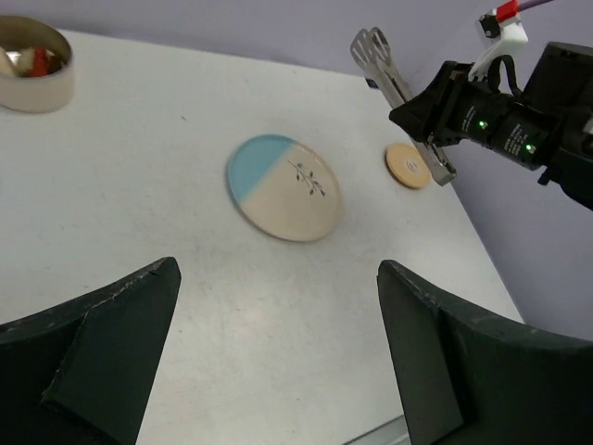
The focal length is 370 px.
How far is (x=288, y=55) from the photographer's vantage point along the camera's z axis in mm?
771

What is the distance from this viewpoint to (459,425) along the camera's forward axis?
3.05 inches

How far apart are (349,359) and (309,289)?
11.6 centimetres

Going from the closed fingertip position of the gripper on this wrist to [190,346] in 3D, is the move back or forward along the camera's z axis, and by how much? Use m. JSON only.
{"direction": "forward", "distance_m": 0.297}

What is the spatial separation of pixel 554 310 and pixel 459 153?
1.284ft

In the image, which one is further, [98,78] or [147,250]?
[98,78]

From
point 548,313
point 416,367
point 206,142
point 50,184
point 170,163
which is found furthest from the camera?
point 548,313

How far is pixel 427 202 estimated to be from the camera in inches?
30.35

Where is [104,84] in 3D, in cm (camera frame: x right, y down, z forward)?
(-29.0, -22.1, 56.4)

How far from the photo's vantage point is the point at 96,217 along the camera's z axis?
46.8cm

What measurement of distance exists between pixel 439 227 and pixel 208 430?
1.884 feet

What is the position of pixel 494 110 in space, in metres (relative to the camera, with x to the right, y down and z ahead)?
(0.228, -0.128, 0.402)

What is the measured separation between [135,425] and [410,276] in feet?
0.32

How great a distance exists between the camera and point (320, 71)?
821mm

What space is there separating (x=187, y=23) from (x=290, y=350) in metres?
0.58

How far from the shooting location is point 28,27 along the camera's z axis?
0.48m

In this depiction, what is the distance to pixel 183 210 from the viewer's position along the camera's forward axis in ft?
1.72

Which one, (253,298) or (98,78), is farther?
(98,78)

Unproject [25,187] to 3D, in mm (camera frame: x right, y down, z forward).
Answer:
(-329, -48, 448)

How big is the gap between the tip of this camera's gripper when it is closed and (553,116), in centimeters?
36.0

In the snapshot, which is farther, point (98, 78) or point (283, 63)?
point (283, 63)

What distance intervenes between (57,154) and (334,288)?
0.44m

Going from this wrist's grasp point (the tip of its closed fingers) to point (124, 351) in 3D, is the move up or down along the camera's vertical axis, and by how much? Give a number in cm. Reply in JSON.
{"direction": "down", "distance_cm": 1.9}

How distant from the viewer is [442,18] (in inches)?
31.54

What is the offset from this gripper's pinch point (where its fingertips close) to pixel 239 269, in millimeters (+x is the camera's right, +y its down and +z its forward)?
(-66, 45, 372)

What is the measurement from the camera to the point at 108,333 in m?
0.10

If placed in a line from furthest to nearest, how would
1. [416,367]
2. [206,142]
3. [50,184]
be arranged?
[206,142] > [50,184] > [416,367]
